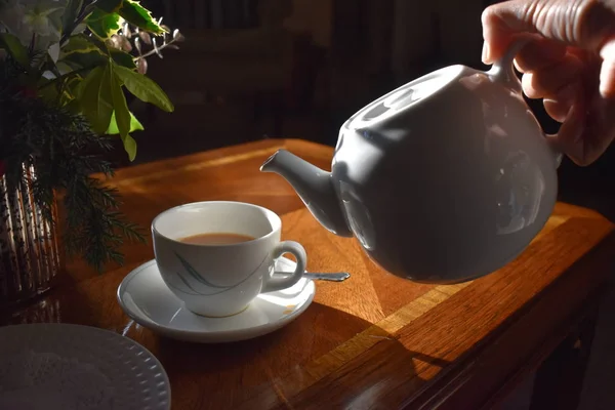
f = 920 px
Please tell me how long the green leaf seen at (122, 114) is. (in mm) A rough figure will do. Answer: I'd say 75 mm.
Jaw opening for the white teacup, in mm? A rough figure will do. Answer: Probably around 89 mm.
Report the depth value at the white saucer. (in mm) A rough figure will do. Answer: 701 mm or so.
Report the depth value at the white teacup. (in mm) A rough figure will do. Answer: Around 692 mm.
Which object lies further away from the lens, the white teapot or the green leaf seen at (122, 114)? Answer: The green leaf.
Compute the real length of the white saucer. (in mm) A rough figure will do. Answer: My estimate is 146 mm.
